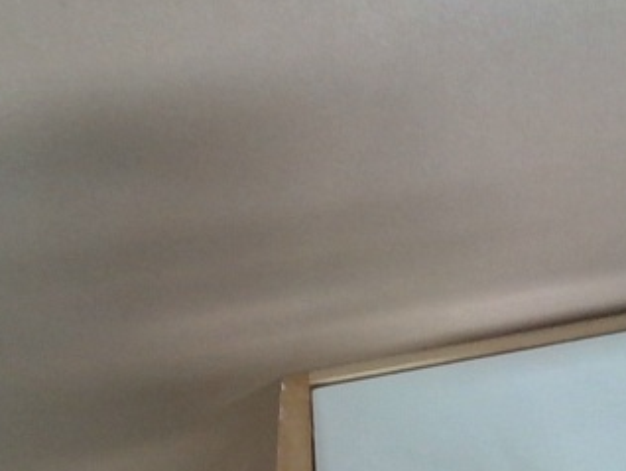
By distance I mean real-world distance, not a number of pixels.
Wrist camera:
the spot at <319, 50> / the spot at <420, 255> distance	8.5 cm
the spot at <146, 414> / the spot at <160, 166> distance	10.3 cm
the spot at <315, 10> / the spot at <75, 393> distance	17.4 cm
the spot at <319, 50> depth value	27.3 cm
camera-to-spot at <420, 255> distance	29.7 cm
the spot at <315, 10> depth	26.9 cm
